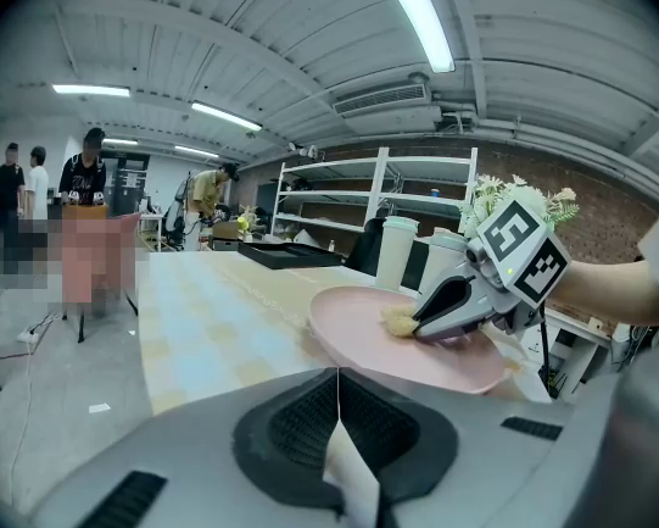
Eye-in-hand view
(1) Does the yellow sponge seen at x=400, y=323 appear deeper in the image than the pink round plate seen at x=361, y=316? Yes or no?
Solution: no
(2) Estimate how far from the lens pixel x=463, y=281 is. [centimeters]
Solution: Close to 20.1 cm.
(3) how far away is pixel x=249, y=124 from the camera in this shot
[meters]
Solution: Somewhere near 2.630 m.
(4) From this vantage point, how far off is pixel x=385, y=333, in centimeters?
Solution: It's about 23.7 cm away.
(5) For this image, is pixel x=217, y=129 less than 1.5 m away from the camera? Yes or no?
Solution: no
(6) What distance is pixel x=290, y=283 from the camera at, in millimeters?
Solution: 389 mm, roughly.
